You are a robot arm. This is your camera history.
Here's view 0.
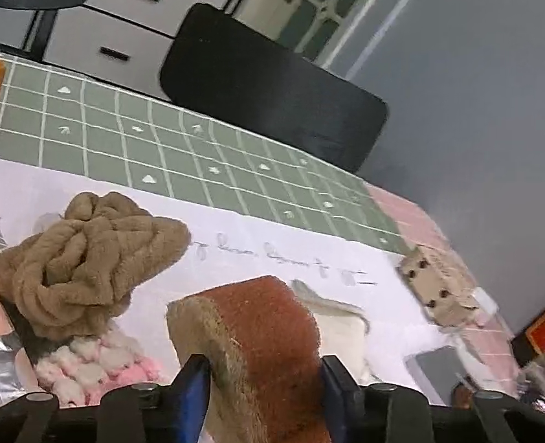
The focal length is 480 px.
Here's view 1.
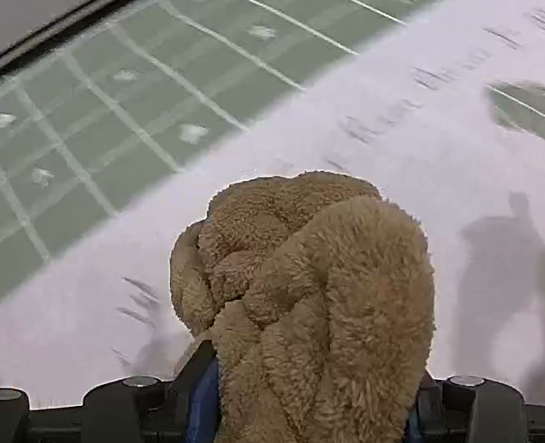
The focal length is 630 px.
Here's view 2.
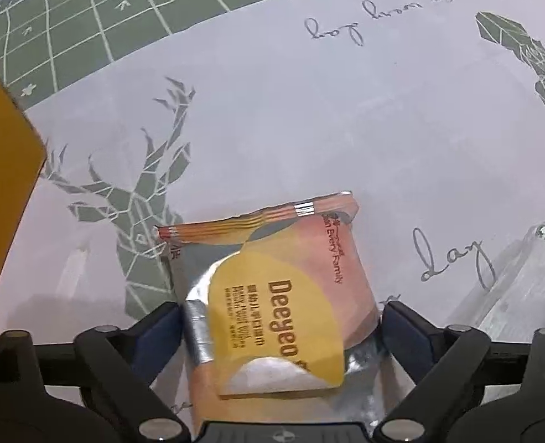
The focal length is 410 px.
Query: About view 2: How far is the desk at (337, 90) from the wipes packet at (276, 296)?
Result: Around 14.6 cm.
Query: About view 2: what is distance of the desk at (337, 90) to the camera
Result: Around 23.5 cm.
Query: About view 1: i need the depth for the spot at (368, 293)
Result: Around 11.3 cm.
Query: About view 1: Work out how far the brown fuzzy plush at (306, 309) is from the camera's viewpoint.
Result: Around 12.3 cm.
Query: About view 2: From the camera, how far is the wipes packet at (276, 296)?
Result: Around 13.8 cm.
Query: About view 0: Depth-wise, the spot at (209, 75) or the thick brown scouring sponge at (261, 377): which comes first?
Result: The thick brown scouring sponge at (261, 377).
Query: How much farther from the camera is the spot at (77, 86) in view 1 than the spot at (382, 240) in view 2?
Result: 27.7 cm.
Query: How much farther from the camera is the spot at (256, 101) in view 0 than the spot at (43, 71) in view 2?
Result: 51.6 cm.
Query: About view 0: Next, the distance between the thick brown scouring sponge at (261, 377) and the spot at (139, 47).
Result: Around 208.0 cm.
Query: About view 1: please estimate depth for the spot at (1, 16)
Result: Around 176.9 cm.
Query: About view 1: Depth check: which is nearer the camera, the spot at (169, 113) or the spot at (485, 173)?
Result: The spot at (485, 173).
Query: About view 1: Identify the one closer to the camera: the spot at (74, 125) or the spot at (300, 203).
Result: The spot at (300, 203).
